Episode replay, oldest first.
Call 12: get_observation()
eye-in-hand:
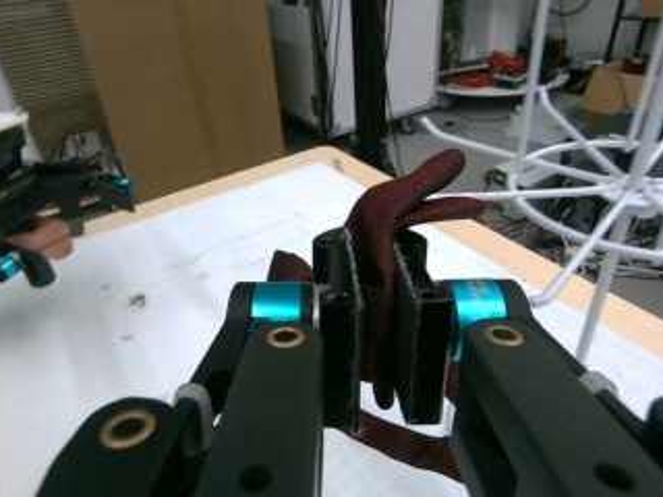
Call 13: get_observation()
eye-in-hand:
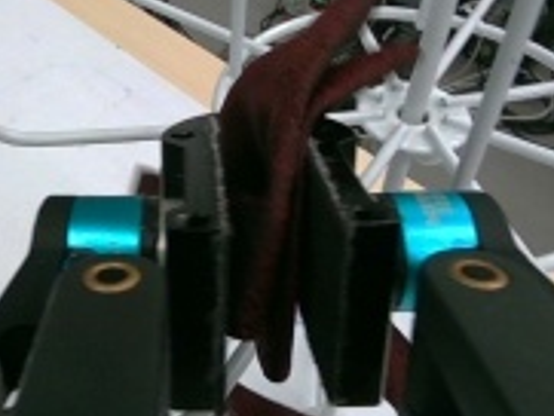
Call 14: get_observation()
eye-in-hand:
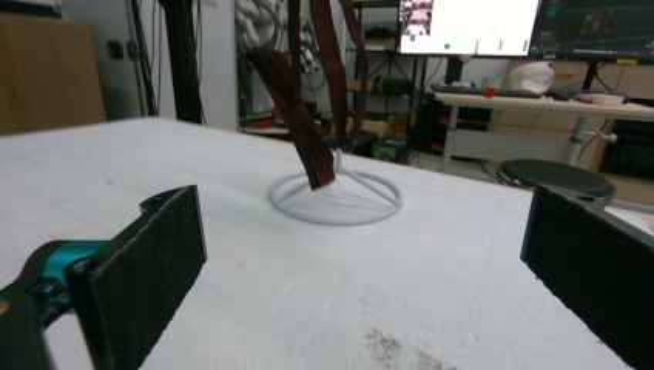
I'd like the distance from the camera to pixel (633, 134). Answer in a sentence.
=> The camera depth at pixel (633, 134) is 1.91 m.
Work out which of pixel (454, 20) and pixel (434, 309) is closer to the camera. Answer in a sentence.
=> Of pixel (434, 309) and pixel (454, 20), the one nearer the lens is pixel (434, 309).
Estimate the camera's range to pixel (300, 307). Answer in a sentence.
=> Relative to the camera, pixel (300, 307) sits at a depth of 0.19 m.
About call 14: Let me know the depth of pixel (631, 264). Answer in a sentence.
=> Pixel (631, 264) lies at roughly 0.06 m from the camera.
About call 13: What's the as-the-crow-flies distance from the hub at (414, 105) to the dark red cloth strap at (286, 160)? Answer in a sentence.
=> The hub at (414, 105) and the dark red cloth strap at (286, 160) are 0.08 m apart.
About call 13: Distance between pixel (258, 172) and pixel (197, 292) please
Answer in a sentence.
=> The distance of pixel (258, 172) from pixel (197, 292) is about 0.03 m.
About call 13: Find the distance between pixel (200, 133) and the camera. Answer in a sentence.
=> Measured from the camera, pixel (200, 133) is 0.11 m away.
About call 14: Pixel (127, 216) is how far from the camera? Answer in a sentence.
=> The camera sees pixel (127, 216) at a depth of 0.29 m.
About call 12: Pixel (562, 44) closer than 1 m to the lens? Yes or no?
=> No.
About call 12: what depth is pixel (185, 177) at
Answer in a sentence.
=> The z-distance from the camera to pixel (185, 177) is 2.05 m.
